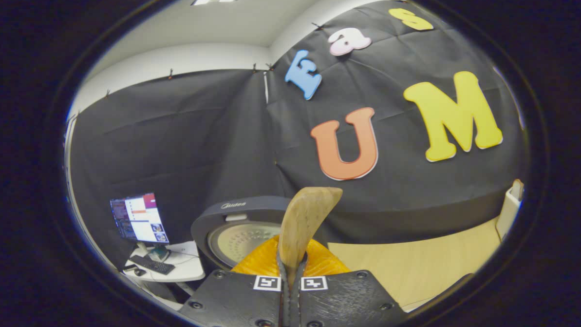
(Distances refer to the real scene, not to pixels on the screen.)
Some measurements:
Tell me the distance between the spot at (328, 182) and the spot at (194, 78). 50.9 inches.
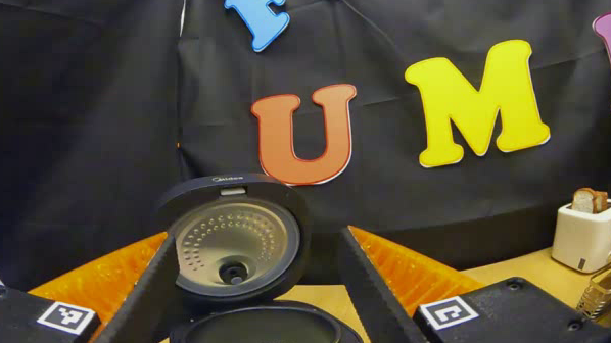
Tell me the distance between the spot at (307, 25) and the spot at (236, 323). 34.3 inches.
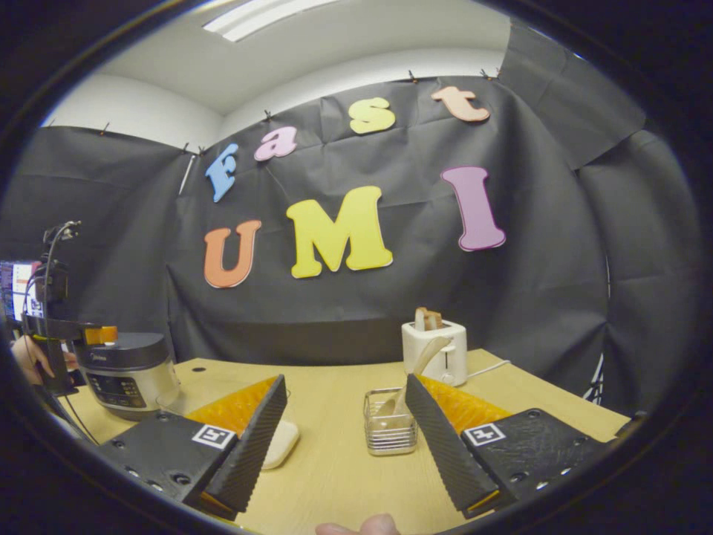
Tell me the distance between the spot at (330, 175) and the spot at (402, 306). 23.9 inches.
